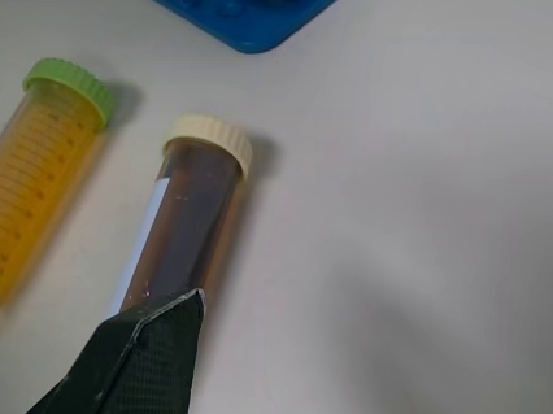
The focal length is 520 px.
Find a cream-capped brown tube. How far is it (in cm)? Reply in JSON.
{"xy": [207, 152], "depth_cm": 18.9}
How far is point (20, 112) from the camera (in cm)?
21.0
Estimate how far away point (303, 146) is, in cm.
21.6
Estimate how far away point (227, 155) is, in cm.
19.2
